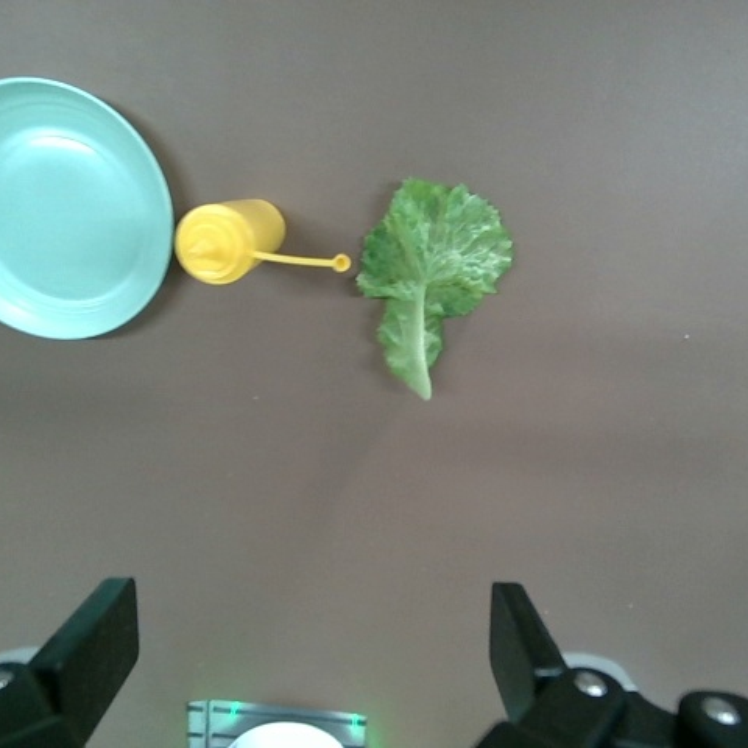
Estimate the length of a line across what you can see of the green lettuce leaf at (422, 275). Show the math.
Actual size ≈ 13.9 cm
Opposite edges: (381, 343), (473, 194)
Size in pixels = √((473 - 381)² + (343 - 194)²) = 175 px
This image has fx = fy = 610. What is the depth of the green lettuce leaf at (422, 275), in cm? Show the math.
Distance from the camera = focal length × actual size / size in pixels = 610 × 13.9 / 175 = 48.5 cm
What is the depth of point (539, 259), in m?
0.500
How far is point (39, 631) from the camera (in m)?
0.630
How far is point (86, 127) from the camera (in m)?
0.463
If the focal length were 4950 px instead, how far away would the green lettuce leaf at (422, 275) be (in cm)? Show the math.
Distance from the camera = focal length × actual size / size in pixels = 4950 × 13.9 / 175 = 393.2 cm
